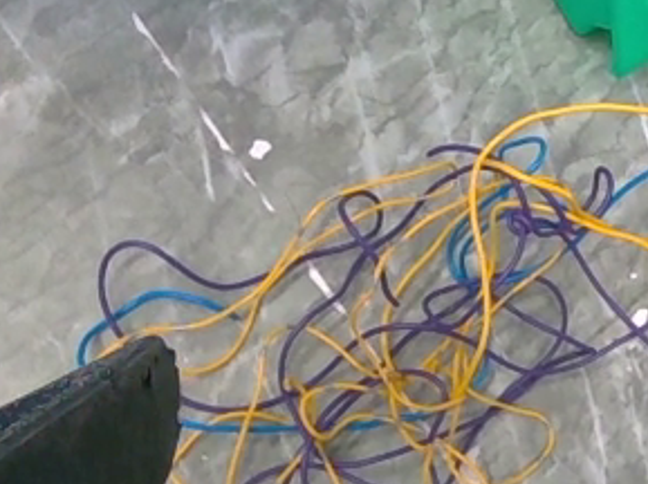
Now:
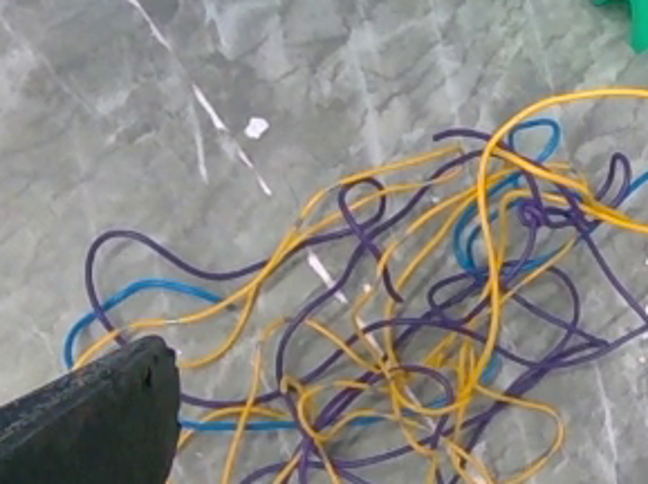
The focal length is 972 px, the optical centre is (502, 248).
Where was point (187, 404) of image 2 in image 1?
[190, 408]
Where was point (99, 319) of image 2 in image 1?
[111, 327]
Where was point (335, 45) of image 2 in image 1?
[334, 73]
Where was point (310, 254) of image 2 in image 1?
[311, 267]
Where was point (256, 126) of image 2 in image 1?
[260, 148]
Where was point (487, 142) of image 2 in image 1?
[478, 155]
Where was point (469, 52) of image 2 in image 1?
[460, 79]
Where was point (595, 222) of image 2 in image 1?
[581, 232]
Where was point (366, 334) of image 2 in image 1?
[365, 341]
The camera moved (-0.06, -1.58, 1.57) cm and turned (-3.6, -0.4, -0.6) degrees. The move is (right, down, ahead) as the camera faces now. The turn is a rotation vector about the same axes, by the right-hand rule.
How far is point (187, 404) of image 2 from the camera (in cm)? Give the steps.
In image 1: (190, 408)
Lens distortion: small
With the camera's turn undone = (190, 408) rotated by (3.6, 0.4, 0.6) degrees = (199, 342)
Disparity in y = 342 - 404 = -62 px
Pixels from centre = 342 - 248 = 94 px
Depth = (focal length · move down - pixels from centre · move ahead) / disparity = (972 · (-1.58) - 94 · 1.57) / (-62) = (-1535.76 - 147.58) / (-62) = -1683.34 / (-62) = 27.2 cm
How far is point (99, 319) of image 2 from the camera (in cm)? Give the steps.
In image 1: (111, 327)
Lens distortion: small
With the camera's turn undone = (111, 327) rotated by (3.6, 0.4, 0.6) degrees = (120, 262)
Disparity in y = 262 - 319 = -57 px
Pixels from centre = 262 - 248 = 14 px
Depth = (focal length · move down - pixels from centre · move ahead) / disparity = (972 · (-1.58) - 14 · 1.57) / (-57) = (-1535.76 - 21.98) / (-57) = -1557.74 / (-57) = 27.3 cm
